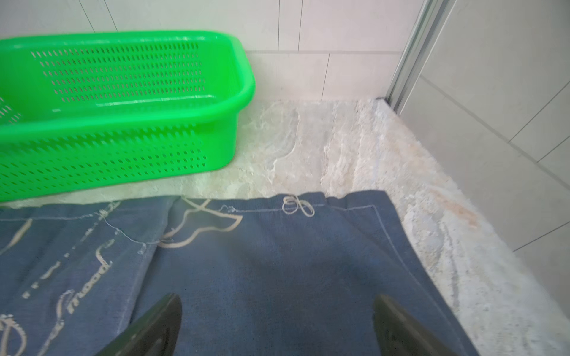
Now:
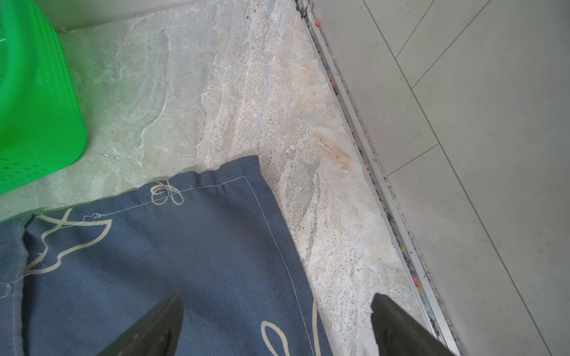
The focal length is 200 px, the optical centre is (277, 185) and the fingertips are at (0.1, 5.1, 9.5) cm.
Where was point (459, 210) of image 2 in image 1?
out of view
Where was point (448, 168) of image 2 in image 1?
out of view
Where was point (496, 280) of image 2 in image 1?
out of view
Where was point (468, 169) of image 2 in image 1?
out of view
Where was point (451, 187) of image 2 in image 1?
out of view
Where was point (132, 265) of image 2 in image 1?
[257, 261]
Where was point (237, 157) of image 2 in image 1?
[363, 190]
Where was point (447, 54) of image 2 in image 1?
out of view
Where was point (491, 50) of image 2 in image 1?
out of view
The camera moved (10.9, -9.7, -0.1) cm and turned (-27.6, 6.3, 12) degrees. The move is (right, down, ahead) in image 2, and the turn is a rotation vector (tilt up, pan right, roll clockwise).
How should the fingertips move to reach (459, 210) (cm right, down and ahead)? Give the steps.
Match in image 1: out of view, so can't triangulate
Estimated depth ≈ 18.9 cm
Right of the camera ≈ 17.3 cm
Down from the camera ≈ 2.2 cm
Offset = (right, down, depth) − fingertips = (17.3, 2.2, 18.9) − (0.1, 5.1, 9.5) = (17.2, -2.9, 9.4) cm
Between the fingers? no
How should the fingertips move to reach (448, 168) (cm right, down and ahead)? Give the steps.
Match in image 1: out of view, so can't triangulate
Estimated depth ≈ 19.0 cm
Right of the camera = (x − centre x) × depth ÷ focal length = (448 − 277) × 19.0 ÷ 200 = 16.2 cm
Down from the camera = (y − centre y) × depth ÷ focal length = (168 − 185) × 19.0 ÷ 200 = -1.6 cm
Offset = (right, down, depth) − fingertips = (16.2, -1.6, 19.0) − (0.1, 5.1, 9.5) = (16.1, -6.7, 9.5) cm
Between the fingers? no
